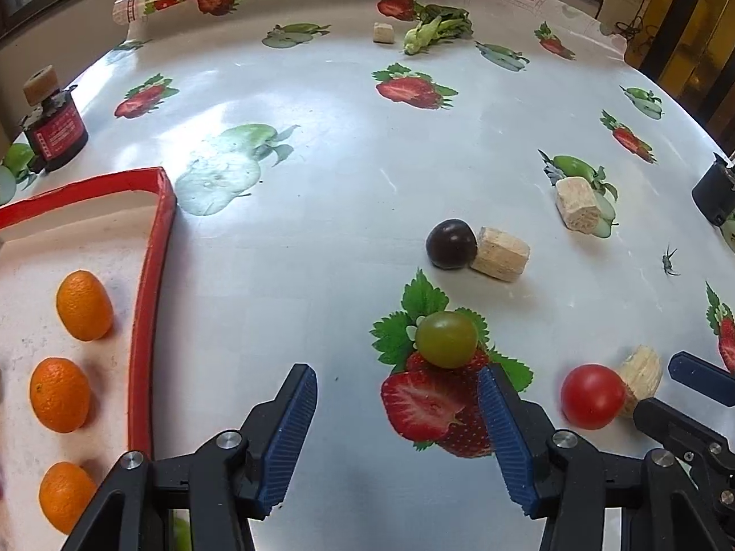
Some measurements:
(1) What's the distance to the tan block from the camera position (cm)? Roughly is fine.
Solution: 17
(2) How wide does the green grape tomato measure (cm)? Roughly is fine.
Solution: 3
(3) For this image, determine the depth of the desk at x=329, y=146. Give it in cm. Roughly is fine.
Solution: 23
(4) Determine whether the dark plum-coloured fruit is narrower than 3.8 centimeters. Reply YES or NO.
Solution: YES
